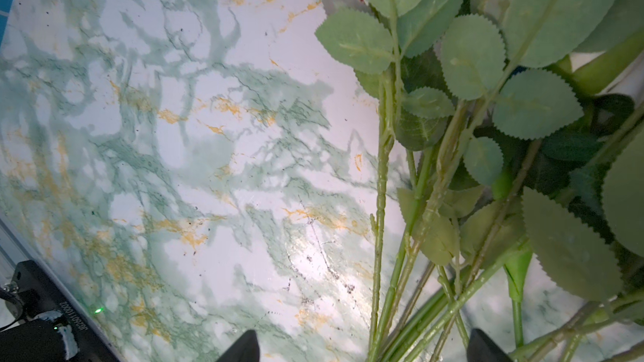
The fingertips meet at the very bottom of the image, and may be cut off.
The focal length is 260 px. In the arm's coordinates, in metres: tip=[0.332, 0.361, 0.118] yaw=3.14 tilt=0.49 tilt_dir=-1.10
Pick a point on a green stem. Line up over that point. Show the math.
Green stem: at (516, 303)
Where the gripper would land: (390, 263)
Error right in the picture ≈ 0.084 m
Error up in the picture ≈ -0.018 m
Picture right, in the arm's axes = (cos(yaw), sin(yaw)) = (cos(3.14), sin(3.14)) = (-1.000, 0.002)
Picture up, in the arm's axes = (-sin(yaw), cos(yaw)) = (-0.002, -1.000)
Move = error right × picture right + error up × picture up = 0.084 × (-1.000, 0.002) + (-0.018) × (-0.002, -1.000) = (-0.084, 0.018) m
Target = tip + move = (0.332, 0.361) + (-0.084, 0.018) = (0.248, 0.379) m
Length of the move = √((-0.084)² + 0.018²) = 0.086 m
Lined up already (within 0.02 m)? 0.086 ≥ 0.02, so no
